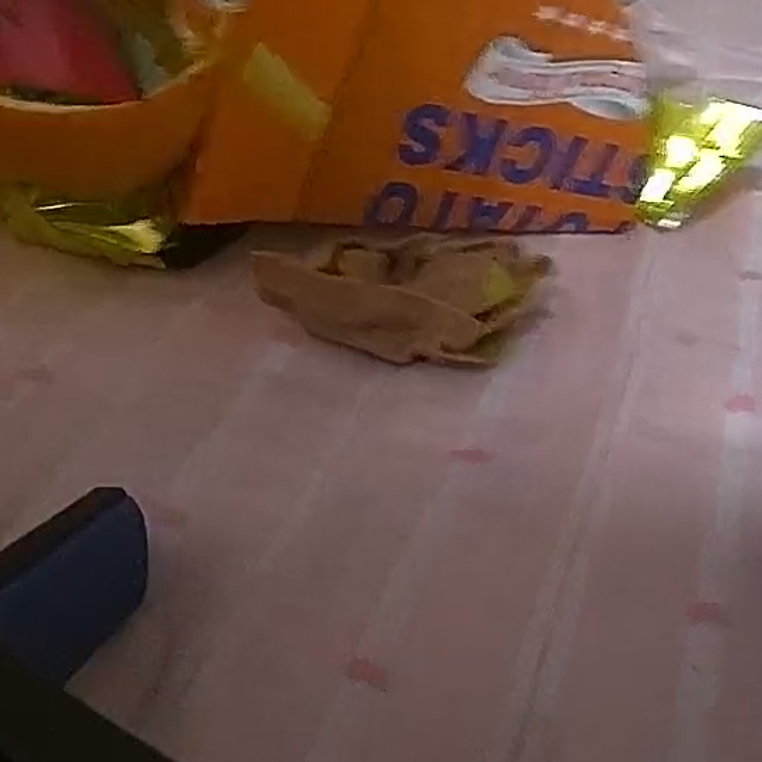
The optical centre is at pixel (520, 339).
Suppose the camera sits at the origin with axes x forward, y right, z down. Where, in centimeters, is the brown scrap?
(19.4, -1.3, 0.5)
